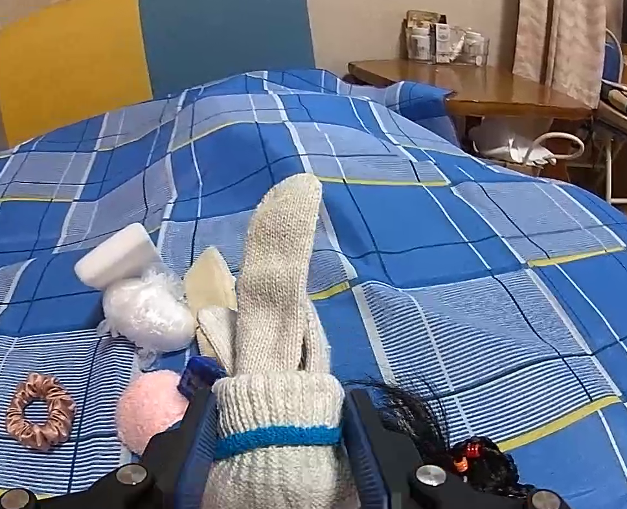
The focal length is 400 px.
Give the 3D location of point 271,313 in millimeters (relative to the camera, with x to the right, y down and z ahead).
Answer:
(-13, 18, 122)

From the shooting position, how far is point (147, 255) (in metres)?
0.28

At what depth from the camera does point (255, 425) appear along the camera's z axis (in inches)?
3.97

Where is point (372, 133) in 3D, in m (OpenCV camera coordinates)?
(0.092, -0.188, 0.594)

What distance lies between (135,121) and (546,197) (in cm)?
72.1

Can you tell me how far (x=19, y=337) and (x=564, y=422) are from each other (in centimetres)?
44.0

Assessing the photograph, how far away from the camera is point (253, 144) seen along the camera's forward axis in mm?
481

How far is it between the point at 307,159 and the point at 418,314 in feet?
0.80

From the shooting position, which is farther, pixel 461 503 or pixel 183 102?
pixel 183 102

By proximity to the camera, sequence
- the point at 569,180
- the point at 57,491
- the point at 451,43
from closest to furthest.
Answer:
the point at 57,491 < the point at 569,180 < the point at 451,43

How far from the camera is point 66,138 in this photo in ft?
2.16

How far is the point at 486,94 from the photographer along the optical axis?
0.83 m

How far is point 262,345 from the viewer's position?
0.382 feet

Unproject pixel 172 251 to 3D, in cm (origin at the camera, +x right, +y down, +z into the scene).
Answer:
(-13.9, -0.4, 37.6)

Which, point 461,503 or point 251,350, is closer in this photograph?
point 461,503

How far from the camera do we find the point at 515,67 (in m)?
1.20

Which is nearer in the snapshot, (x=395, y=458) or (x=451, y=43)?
(x=395, y=458)

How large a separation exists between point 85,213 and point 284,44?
1.962 feet

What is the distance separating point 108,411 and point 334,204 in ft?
0.93

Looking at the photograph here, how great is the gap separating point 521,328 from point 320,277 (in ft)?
0.56

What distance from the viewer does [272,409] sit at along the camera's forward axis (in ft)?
0.34

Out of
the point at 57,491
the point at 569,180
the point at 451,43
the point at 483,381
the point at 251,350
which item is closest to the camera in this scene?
the point at 251,350

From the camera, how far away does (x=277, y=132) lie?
496mm
